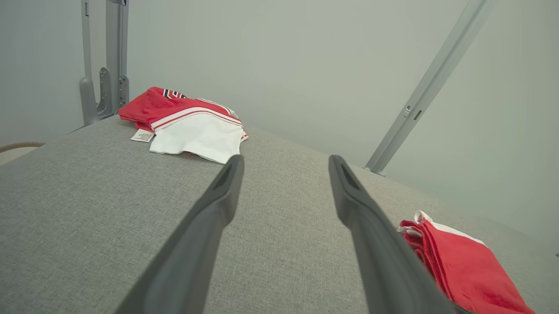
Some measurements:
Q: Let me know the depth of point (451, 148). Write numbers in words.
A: seventy-four centimetres
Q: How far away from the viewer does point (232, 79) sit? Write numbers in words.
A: seventy-three centimetres
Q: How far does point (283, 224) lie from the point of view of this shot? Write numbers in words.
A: twenty-six centimetres
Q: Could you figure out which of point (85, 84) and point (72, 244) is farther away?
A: point (85, 84)
